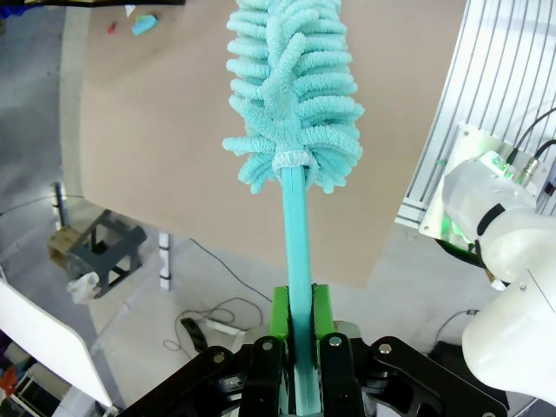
<question>Is point (303,62) or point (122,295) the nearer one? Reply in plain English.</question>
<answer>Point (303,62) is nearer.</answer>
<question>Is point (345,76) or point (464,77) the nearer one? Reply in plain English.</question>
<answer>Point (345,76) is nearer.</answer>
<question>Is point (172,77) or point (59,193) the nearer one? Reply in plain English.</question>
<answer>Point (172,77) is nearer.</answer>
<question>Range to point (361,307), in centimeters? Round it. Reply in plain English.</question>
<answer>Depth: 166 cm.</answer>
